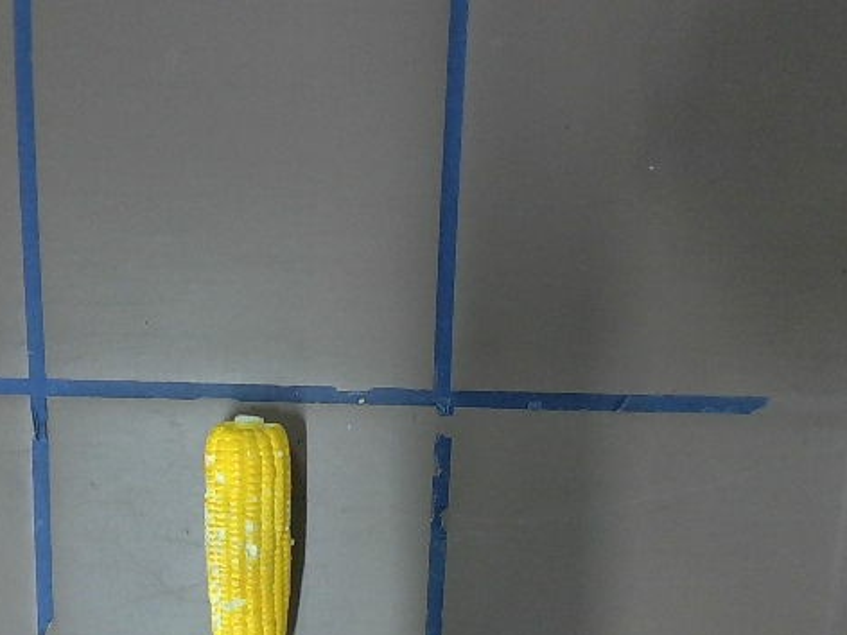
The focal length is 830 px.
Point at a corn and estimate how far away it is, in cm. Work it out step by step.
Pixel: (246, 449)
Edges: (208, 573), (289, 571)
Apparent size = √((289 - 208)² + (573 - 571)²) = 81 px
Actual size ≈ 4.5 cm
Depth = focal length × actual size / apparent size = 830 × 4.5 / 81 = 46.1 cm
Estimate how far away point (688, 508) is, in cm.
48.4
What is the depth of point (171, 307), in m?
0.48
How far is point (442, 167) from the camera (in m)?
0.46
